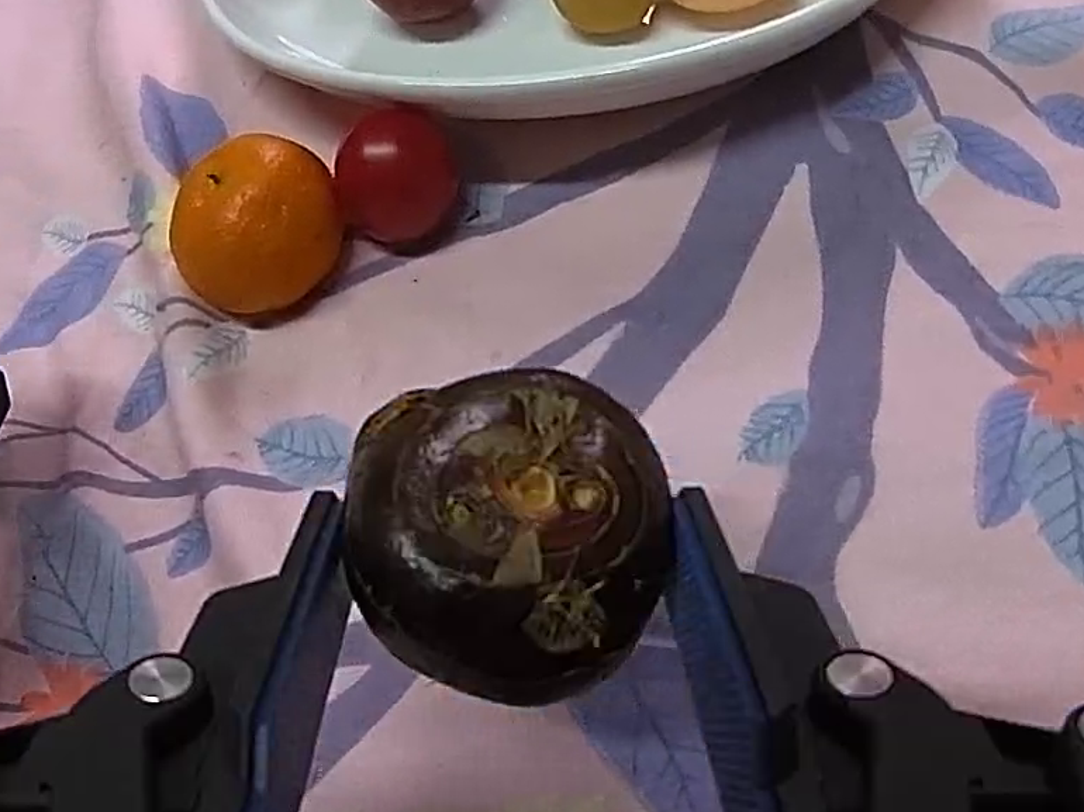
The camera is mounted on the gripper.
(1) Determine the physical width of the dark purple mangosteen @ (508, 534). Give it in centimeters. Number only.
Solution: 4.3
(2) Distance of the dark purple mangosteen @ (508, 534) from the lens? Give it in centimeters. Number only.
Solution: 10.2
